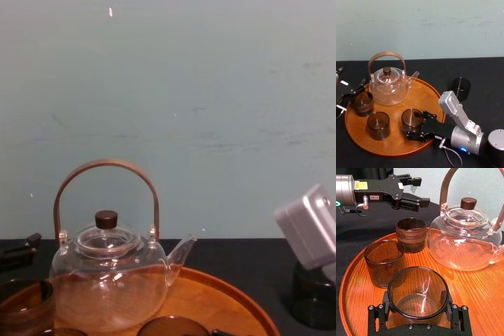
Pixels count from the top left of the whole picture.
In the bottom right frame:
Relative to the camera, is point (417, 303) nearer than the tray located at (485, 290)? yes
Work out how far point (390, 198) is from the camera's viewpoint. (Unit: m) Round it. ~0.27 m
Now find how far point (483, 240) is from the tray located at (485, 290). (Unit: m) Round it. ~0.08 m
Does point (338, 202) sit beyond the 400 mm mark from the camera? no
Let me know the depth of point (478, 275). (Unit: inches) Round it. ~10 in
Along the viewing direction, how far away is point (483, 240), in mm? ~238 mm
